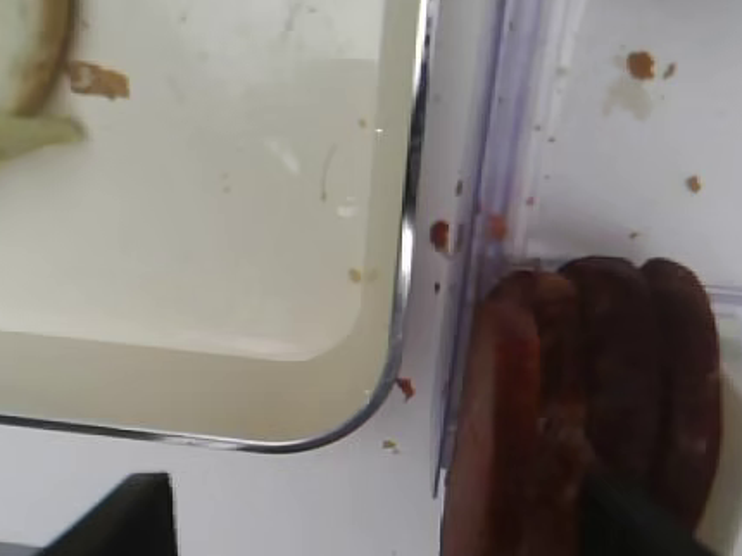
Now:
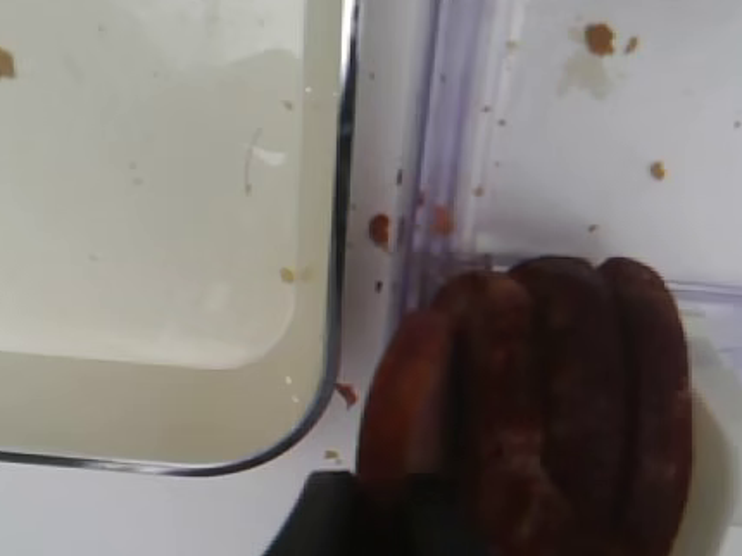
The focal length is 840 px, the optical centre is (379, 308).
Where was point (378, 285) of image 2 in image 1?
[437, 287]
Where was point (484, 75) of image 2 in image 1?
[536, 97]
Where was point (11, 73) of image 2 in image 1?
[125, 93]
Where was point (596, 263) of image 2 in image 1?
[637, 264]
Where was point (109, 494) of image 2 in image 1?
[187, 475]
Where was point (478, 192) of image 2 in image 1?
[530, 202]
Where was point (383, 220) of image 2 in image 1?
[444, 226]
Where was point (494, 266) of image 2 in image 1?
[544, 267]
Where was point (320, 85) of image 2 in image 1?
[391, 105]
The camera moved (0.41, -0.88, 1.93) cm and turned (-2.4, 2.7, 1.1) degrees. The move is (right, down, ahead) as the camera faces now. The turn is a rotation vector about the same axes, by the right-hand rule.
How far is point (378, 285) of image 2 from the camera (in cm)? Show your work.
Match in image 1: (437, 287)
Lens distortion: small
With the camera's turn undone = (437, 287) rotated by (2.4, -2.7, -1.1) degrees = (397, 251)
Shift in y = 251 - 285 = -34 px
Pixels from centre = 251 - 308 = -57 px
Depth = (focal length · move down - pixels from centre · move ahead) / shift = (840 · (-0.88) - (-57) · 1.93) / (-34) = (-739.2 - (-110.01)) / (-34) = -629.19 / (-34) = 18.5 cm
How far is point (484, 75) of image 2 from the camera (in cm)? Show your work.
Match in image 1: (536, 97)
Lens distortion: small
With the camera's turn undone = (536, 97) rotated by (2.4, -2.7, -1.1) degrees = (493, 58)
Shift in y = 58 - 75 = -17 px
Pixels from centre = 58 - 308 = -250 px
Depth = (focal length · move down - pixels from centre · move ahead) / shift = (840 · (-0.88) - (-250) · 1.93) / (-17) = (-739.2 - (-482.5)) / (-17) = -256.7 / (-17) = 15.1 cm
